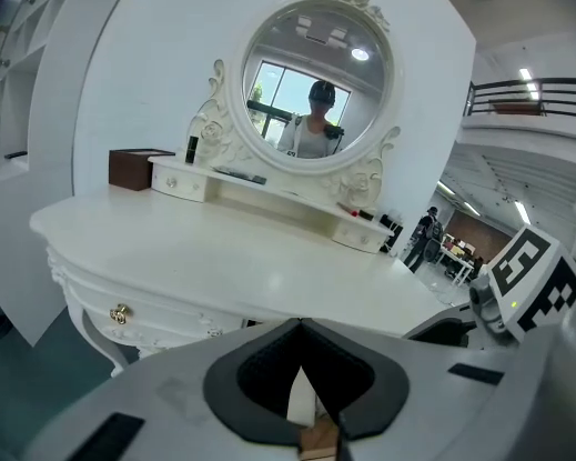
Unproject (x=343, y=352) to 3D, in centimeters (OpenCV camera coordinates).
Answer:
(2.5, 5.5, 6.3)

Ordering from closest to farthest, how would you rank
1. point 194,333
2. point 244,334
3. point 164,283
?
point 244,334 < point 164,283 < point 194,333

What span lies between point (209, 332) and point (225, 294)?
0.311ft

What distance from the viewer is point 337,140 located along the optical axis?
496 millimetres

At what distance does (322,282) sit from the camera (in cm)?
28.6

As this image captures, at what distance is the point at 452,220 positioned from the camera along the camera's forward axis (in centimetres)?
378.6

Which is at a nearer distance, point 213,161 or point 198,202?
point 198,202

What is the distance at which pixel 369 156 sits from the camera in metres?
0.483

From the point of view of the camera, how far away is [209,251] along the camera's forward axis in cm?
26.5

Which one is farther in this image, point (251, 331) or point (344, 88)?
point (344, 88)

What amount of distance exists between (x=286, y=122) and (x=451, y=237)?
6006 mm

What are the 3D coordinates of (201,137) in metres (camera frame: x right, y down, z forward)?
(-0.260, -0.281, 0.443)

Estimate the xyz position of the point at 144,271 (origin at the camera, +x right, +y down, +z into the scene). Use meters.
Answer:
(-0.189, 0.052, 0.181)

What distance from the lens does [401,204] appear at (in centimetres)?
57.7

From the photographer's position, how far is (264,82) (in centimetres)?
42.1

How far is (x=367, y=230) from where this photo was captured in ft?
1.500

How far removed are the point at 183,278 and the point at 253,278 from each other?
0.098m

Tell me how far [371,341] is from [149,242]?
31.4cm

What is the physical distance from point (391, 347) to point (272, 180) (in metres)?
0.512

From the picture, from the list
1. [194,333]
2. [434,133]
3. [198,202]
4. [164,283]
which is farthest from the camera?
[434,133]

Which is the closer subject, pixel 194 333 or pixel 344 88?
pixel 194 333

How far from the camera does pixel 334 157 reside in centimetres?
49.1

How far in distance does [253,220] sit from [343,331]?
15.17 inches
